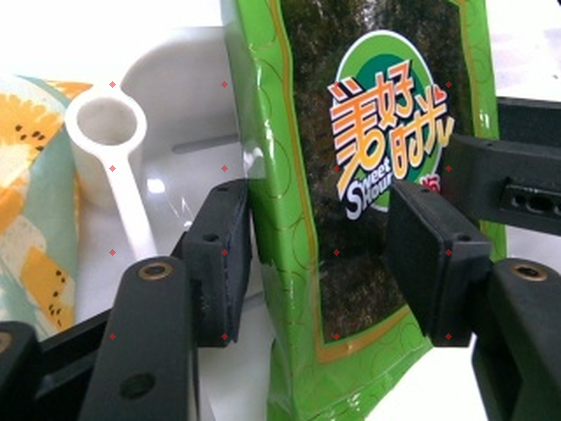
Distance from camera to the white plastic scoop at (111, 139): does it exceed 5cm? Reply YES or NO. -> YES
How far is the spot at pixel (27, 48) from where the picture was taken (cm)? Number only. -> 12.4
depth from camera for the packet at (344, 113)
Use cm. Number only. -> 10.4
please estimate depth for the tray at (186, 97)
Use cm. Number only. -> 11.8
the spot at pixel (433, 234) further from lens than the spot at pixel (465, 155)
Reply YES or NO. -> NO
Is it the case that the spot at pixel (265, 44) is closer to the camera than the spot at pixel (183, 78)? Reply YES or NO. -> YES
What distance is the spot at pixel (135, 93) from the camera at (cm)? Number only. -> 10.0
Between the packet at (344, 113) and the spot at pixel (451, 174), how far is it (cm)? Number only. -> 3.6
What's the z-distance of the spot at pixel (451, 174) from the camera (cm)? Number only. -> 10.7
